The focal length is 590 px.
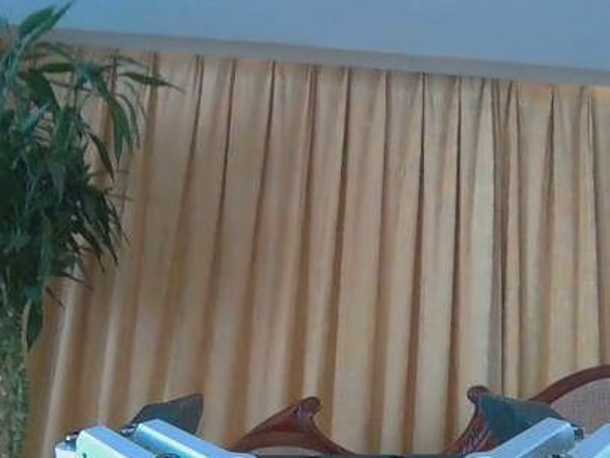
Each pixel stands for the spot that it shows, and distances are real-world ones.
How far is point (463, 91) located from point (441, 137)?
0.25 m

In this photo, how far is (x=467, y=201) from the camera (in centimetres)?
255.0

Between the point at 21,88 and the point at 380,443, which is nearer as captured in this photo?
the point at 21,88

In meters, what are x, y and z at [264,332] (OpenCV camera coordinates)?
(-0.172, 0.437, 2.451)

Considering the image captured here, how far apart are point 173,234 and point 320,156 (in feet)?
2.38

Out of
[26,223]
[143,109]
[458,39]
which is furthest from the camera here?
[143,109]

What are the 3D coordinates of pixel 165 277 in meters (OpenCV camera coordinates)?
(-0.592, 0.207, 2.496)

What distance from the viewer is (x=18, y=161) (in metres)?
1.80

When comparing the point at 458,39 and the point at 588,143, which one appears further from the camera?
the point at 588,143

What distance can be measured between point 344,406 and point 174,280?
0.89 m

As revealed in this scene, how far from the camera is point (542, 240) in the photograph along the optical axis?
2566mm

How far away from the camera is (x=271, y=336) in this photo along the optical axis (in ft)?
8.01

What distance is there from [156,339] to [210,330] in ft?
0.74

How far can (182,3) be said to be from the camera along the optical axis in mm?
2221

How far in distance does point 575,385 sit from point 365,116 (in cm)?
142.5

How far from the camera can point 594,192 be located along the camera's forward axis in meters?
2.62

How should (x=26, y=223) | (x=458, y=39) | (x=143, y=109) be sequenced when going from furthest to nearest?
(x=143, y=109) → (x=458, y=39) → (x=26, y=223)

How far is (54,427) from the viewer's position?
228.7 centimetres

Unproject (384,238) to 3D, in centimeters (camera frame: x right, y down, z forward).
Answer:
(34.4, 4.4, 253.8)

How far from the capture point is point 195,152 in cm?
262.0

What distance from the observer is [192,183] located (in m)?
2.59

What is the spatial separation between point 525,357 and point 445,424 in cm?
45.6

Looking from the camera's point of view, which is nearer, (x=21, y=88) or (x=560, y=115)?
(x=21, y=88)
